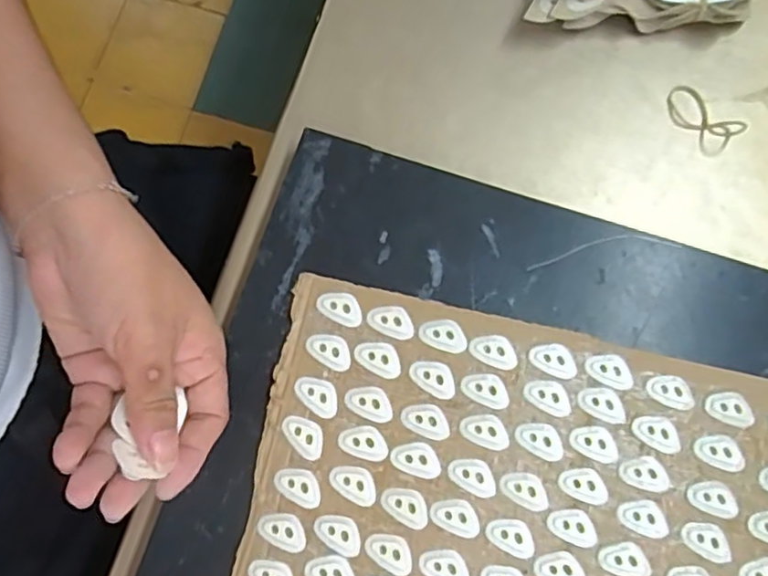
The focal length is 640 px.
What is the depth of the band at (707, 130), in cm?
39.4
